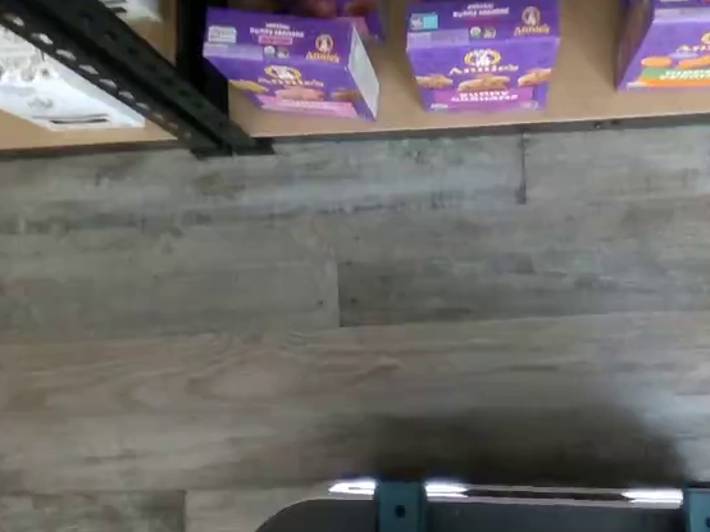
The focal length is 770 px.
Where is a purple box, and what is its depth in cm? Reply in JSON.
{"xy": [482, 54], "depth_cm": 72.7}
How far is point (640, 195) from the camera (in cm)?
94.7
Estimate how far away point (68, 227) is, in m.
1.016
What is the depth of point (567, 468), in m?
0.926
